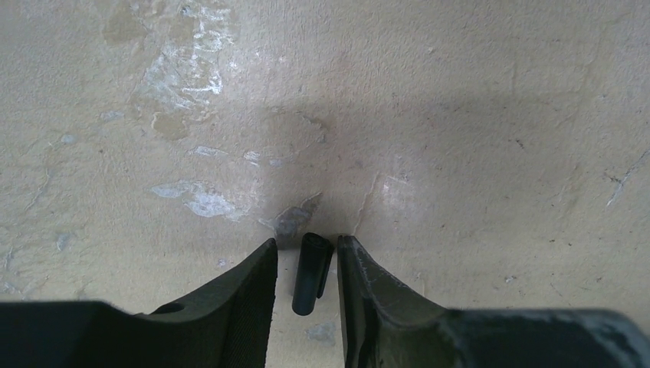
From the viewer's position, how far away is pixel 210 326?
0.063 metres

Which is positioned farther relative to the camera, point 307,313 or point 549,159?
point 307,313

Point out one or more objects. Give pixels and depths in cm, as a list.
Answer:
- black marker cap (310, 271): 15.0 cm

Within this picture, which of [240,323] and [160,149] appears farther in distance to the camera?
[160,149]

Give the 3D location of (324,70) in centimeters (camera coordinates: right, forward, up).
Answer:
(-0.2, 12.1, 4.3)

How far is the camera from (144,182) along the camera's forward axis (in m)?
0.140

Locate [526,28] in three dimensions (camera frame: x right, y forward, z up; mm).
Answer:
(69, 114, 55)

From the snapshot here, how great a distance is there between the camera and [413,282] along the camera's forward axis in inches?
6.28

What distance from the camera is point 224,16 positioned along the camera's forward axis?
114mm

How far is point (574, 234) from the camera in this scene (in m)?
0.148

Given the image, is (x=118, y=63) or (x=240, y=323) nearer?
(x=240, y=323)

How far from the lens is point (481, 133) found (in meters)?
0.129

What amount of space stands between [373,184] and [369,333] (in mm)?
74

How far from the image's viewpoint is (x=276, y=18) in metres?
0.114

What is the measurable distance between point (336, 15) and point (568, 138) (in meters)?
0.102

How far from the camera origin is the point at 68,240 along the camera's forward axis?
0.501ft

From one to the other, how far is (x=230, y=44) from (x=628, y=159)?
0.163 metres
